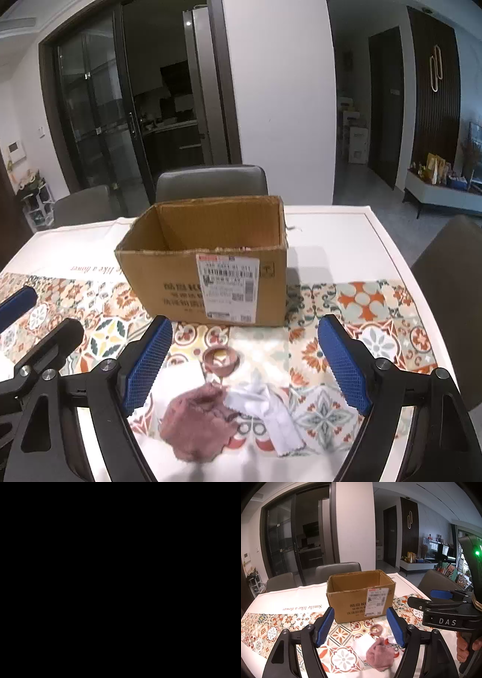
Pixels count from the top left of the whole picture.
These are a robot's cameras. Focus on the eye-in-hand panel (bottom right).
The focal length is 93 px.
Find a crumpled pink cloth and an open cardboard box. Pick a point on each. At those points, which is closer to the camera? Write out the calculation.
Crumpled pink cloth: at (380, 655), depth ≈ 19.9 cm
Open cardboard box: at (361, 596), depth ≈ 29.4 cm
Comparison: 19.9 < 29.4
Closer to the camera: crumpled pink cloth
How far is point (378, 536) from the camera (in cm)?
334.5
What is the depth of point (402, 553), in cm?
233.7
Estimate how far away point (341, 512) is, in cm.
102.6
